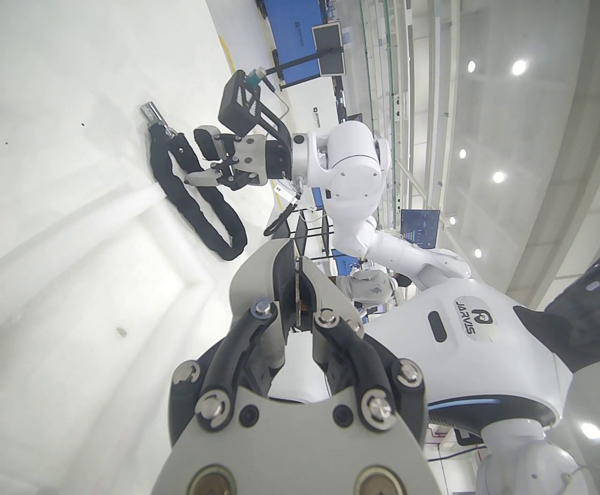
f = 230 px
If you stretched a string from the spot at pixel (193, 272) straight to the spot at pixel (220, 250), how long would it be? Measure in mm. about 121 mm
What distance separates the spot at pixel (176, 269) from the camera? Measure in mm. about 296 mm
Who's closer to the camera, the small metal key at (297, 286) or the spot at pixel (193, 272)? the small metal key at (297, 286)
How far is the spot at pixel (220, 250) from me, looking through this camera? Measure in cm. about 41.7 cm
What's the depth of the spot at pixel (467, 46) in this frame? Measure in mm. about 3644 mm
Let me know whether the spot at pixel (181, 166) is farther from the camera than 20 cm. yes
